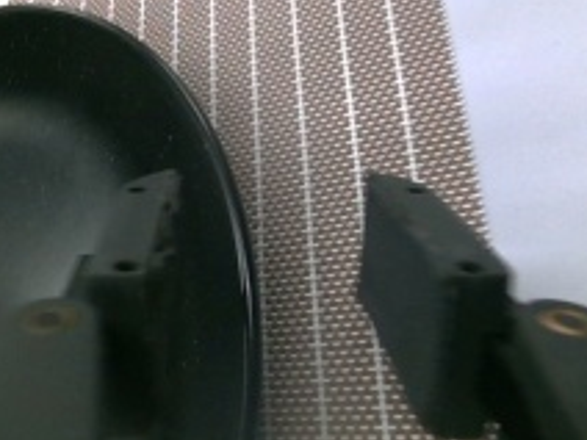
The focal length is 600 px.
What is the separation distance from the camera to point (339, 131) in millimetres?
151

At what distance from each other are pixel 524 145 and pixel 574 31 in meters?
0.03

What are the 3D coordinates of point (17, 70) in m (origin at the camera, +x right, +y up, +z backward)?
(-0.087, 0.047, -0.178)

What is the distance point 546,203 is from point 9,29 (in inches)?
6.16

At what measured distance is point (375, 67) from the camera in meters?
0.15

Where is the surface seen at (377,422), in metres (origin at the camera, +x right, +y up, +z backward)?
(0.017, -0.041, -0.128)

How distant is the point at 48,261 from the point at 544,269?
0.12 meters

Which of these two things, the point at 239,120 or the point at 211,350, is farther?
the point at 239,120

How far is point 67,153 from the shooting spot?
170 millimetres

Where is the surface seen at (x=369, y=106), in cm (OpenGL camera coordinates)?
(1.8, 2.8, -15.0)

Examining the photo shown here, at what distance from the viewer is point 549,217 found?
0.421 ft

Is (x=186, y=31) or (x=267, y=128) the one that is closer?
(x=267, y=128)

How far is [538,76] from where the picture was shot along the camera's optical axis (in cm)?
13.8

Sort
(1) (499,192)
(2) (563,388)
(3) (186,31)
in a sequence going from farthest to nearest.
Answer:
(3) (186,31)
(1) (499,192)
(2) (563,388)

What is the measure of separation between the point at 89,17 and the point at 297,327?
0.10 metres

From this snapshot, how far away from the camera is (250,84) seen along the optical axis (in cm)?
16.4

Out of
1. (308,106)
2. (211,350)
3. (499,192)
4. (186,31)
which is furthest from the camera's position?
(186,31)

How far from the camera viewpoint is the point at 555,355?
0.225 feet

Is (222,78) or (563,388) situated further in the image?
(222,78)

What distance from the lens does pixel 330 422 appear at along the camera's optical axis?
0.431ft

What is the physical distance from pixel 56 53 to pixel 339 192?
9.5cm

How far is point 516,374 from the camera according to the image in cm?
7.0
